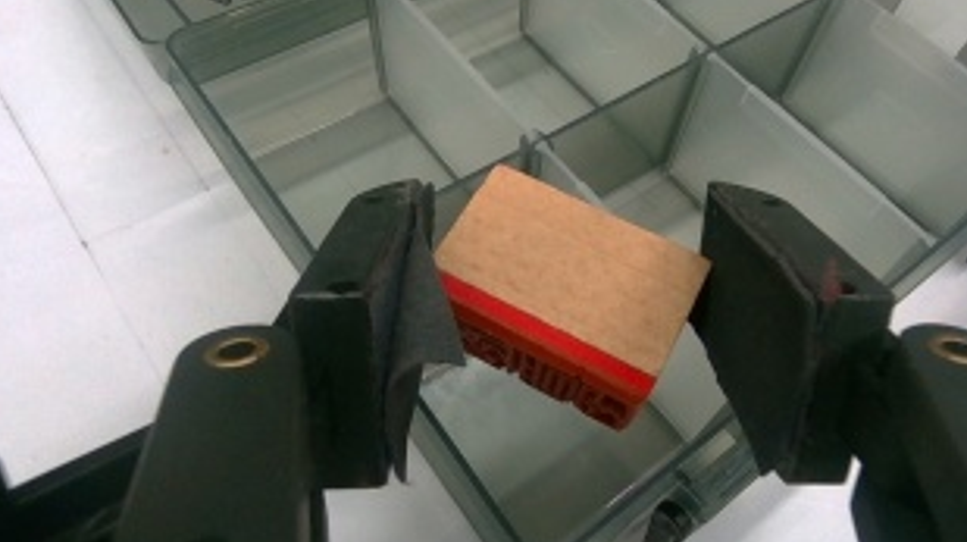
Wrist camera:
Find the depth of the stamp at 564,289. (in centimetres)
9.8 centimetres.
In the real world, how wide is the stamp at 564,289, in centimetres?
3.8 centimetres wide.
